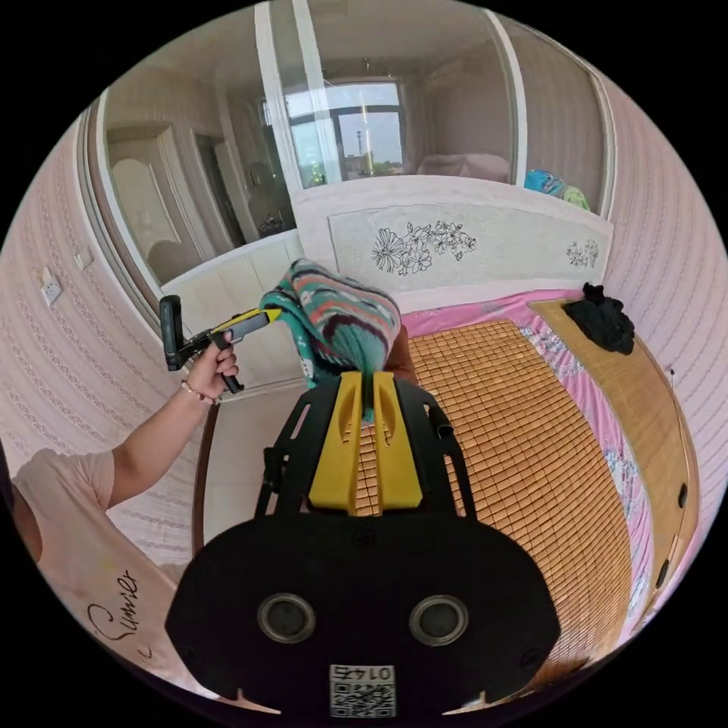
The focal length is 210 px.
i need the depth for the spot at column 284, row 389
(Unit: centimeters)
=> about 141.8 cm
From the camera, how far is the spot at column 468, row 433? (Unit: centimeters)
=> about 54.7 cm
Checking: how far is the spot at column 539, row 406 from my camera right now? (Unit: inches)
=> about 21.6 in
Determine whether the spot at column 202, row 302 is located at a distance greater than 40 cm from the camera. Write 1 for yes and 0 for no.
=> 1
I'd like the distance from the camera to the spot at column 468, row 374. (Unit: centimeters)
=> about 67.0 cm
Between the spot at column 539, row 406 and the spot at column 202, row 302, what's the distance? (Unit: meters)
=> about 1.517 m
